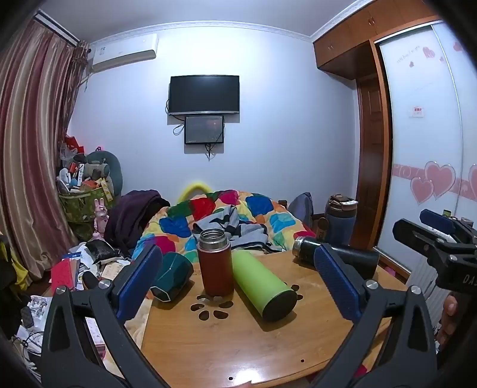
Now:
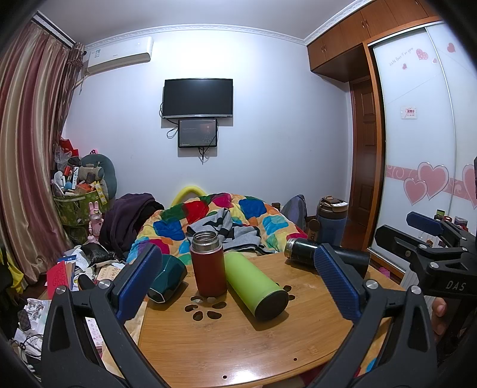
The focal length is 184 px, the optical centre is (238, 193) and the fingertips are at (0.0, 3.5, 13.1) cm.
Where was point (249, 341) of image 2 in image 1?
[256, 343]
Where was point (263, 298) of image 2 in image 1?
[272, 298]
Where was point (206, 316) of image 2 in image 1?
[212, 316]
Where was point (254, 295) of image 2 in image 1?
[262, 295]
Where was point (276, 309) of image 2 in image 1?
[284, 309]
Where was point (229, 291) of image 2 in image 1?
[236, 290]
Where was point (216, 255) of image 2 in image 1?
[223, 253]
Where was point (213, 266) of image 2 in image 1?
[220, 265]
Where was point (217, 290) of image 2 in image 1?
[224, 289]
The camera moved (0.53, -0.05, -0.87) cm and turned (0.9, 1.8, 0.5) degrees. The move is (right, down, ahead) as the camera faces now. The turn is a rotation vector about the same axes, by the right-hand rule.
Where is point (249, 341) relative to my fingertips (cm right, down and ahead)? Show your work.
Match in image 1: (256, 343)
Lens distortion: too large to triangulate
Estimated depth ≈ 21.0 cm
Right of the camera ≈ 1.6 cm
Down from the camera ≈ 22.5 cm
From the fingertips = (right, down, depth) - fingertips = (1.6, 22.5, 21.0) - (0.0, 3.5, 13.1) = (1.6, 19.0, 7.9) cm
Between the fingers? no
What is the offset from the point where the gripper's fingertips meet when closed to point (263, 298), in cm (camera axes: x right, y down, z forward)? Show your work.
Match in image 1: (272, 298)
Lens distortion: too large to triangulate
Estimated depth ≈ 23.9 cm
Right of the camera ≈ 3.7 cm
Down from the camera ≈ 15.7 cm
From the fingertips = (right, down, depth) - fingertips = (3.7, 15.7, 23.9) - (0.0, 3.5, 13.1) = (3.7, 12.2, 10.8) cm
Between the fingers? no
